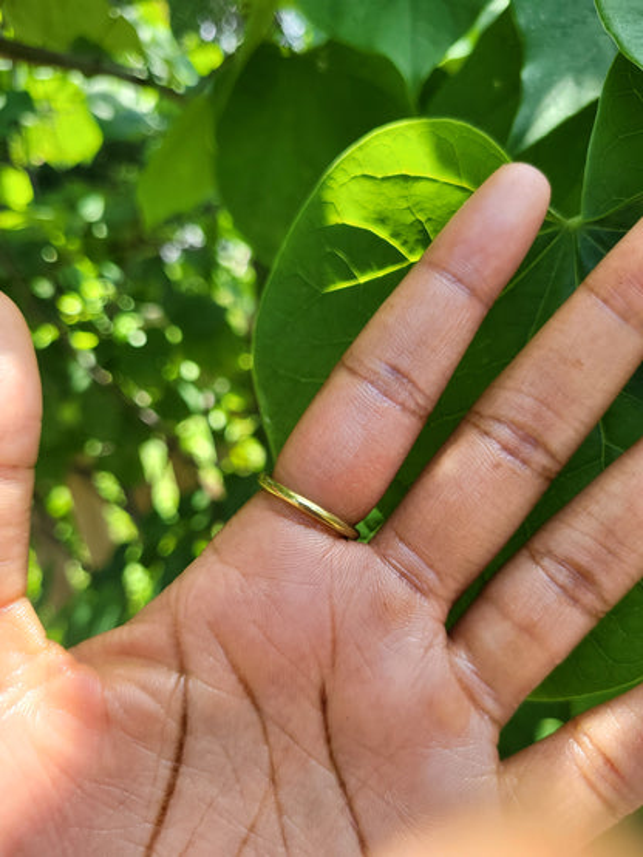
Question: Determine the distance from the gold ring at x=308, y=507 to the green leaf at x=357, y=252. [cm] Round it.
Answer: 5

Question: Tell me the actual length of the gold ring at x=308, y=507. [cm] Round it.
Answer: 2

